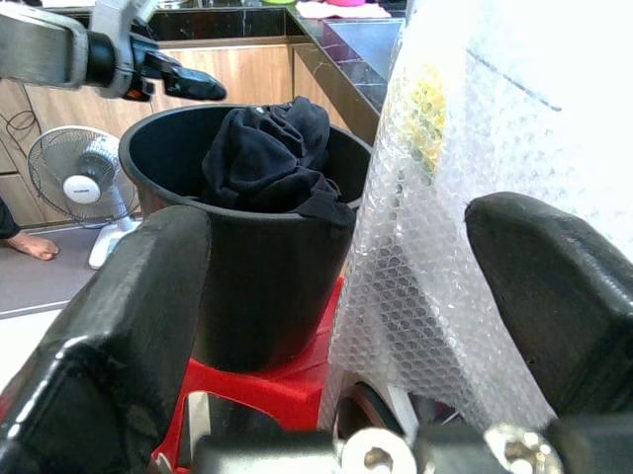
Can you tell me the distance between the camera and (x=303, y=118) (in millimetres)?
492

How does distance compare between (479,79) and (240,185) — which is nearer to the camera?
(479,79)

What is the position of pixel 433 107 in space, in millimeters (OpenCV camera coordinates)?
(73, -78, 247)

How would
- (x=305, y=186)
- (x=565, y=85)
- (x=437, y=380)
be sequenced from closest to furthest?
(x=565, y=85), (x=437, y=380), (x=305, y=186)

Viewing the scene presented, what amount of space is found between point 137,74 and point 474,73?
0.297 metres

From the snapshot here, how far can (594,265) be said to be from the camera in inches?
2.52

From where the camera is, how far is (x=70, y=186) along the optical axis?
45.26 inches

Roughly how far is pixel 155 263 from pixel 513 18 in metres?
0.199

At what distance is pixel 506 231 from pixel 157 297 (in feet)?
0.230

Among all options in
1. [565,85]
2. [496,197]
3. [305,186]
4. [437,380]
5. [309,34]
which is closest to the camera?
[496,197]

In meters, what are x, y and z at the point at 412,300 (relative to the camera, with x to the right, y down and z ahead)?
(0.071, 0.050, 0.290)

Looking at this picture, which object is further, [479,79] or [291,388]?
[291,388]

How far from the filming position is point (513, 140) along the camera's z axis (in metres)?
0.184

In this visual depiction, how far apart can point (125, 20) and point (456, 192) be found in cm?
30.0

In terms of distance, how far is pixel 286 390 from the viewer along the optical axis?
1.612ft

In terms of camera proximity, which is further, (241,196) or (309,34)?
(309,34)

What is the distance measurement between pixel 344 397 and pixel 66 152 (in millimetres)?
1114

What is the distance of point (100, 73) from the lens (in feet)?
1.085

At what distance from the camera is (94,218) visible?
4.166 ft

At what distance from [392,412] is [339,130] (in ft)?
1.105

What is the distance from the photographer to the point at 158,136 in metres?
0.481

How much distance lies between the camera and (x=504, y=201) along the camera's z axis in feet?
0.297

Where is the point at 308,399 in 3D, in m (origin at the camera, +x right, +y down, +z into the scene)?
(-0.010, 0.206, 0.487)
